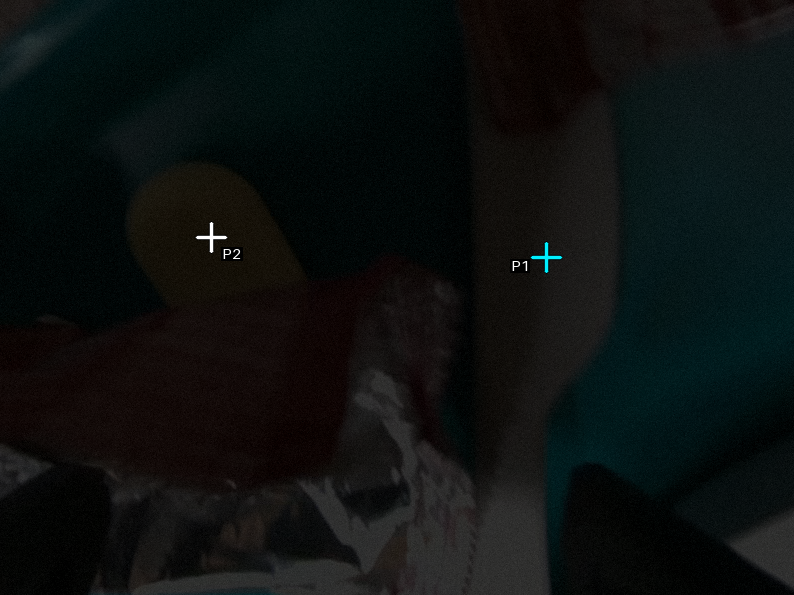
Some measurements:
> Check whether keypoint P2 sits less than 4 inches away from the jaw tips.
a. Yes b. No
a
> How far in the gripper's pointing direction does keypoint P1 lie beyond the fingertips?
0.7 inches.
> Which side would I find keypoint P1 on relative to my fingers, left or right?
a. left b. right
b
